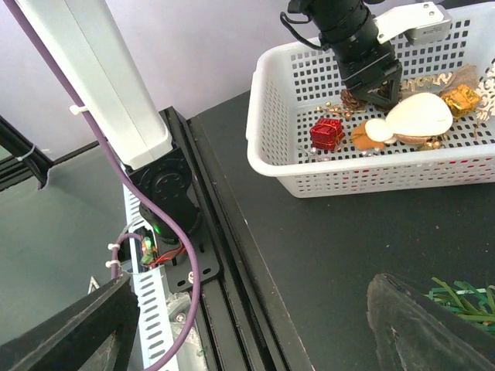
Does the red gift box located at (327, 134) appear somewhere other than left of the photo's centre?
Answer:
yes
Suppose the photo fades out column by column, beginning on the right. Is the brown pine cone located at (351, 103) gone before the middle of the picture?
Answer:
yes
